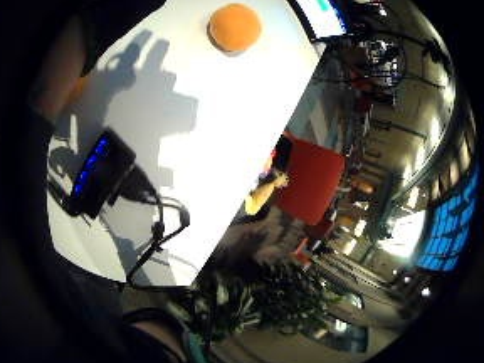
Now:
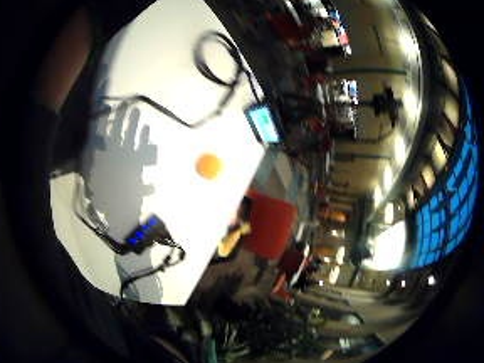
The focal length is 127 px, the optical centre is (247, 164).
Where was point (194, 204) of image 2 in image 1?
[200, 101]
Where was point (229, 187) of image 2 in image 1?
[272, 88]
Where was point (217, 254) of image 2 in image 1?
[244, 211]
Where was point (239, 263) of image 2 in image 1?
[267, 221]
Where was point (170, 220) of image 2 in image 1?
[145, 133]
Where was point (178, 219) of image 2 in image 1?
[164, 131]
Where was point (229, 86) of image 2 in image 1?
out of view
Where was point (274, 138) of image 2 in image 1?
[337, 32]
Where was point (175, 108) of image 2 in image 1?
out of view
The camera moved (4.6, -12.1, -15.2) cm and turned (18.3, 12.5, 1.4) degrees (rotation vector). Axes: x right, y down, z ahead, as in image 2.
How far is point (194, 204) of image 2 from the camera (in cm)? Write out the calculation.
In image 1: (200, 101)
Lens distortion: too large to triangulate
Estimated depth ~ 27.7 cm
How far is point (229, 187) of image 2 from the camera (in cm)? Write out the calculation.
In image 1: (272, 88)
Lens distortion: too large to triangulate
Estimated depth ~ 35.7 cm
